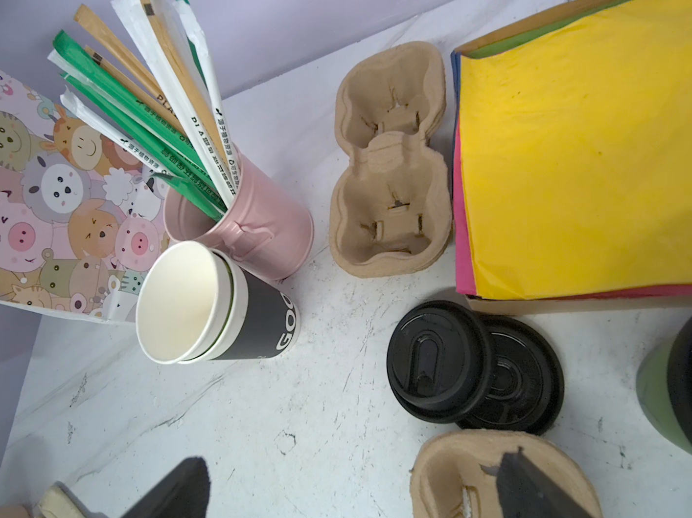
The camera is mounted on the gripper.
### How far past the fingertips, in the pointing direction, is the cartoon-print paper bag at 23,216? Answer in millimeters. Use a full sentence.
The gripper's remaining advance to be level with the cartoon-print paper bag at 23,216 is 259 millimeters.

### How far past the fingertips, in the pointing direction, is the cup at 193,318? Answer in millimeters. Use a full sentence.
The gripper's remaining advance to be level with the cup at 193,318 is 186 millimeters.

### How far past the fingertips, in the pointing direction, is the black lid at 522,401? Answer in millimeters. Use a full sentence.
The gripper's remaining advance to be level with the black lid at 522,401 is 111 millimeters.

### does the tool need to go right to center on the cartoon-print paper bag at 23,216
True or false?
False.

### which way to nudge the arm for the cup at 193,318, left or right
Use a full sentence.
The side of the gripper that the cup at 193,318 is on is the left.

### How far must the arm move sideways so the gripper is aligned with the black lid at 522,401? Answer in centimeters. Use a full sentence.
To line the gripper up with the black lid at 522,401, it needs to move 12.0 centimeters right.

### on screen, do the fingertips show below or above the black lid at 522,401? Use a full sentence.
The fingertips appear below the black lid at 522,401 in the frame.

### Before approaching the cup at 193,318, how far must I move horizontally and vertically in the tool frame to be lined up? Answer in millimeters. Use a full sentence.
Aligning the claw with the cup at 193,318 in gripper coordinates takes 140 millimeters left and 67 millimeters down.

